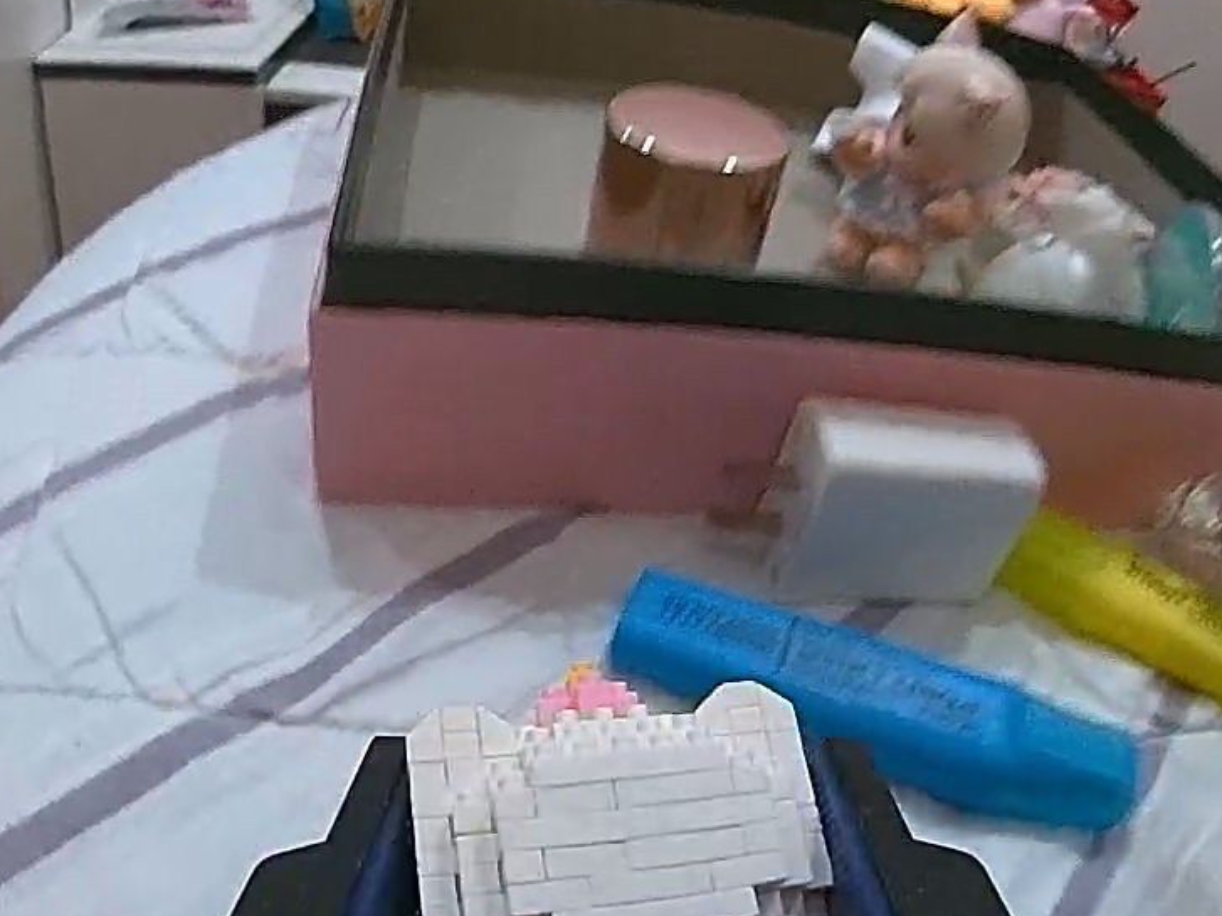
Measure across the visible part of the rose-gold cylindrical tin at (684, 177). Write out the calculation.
Physical size ~ 4.2 cm
Edges: (599, 162), (776, 194)
Size in the image = sqrt((776 - 599)**2 + (194 - 162)**2) = 180 px
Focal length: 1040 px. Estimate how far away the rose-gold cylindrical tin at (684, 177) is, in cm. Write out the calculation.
Distance = focal length * physical size / size in the image = 1040 * 4.2 / 180 = 24.3 cm
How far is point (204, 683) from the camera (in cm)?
16.5
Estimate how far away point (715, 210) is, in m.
0.23
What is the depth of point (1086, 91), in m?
0.37
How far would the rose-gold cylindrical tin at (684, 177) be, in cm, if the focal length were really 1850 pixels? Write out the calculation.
Distance = focal length * physical size / size in the image = 1850 * 4.2 / 180 = 43.2 cm
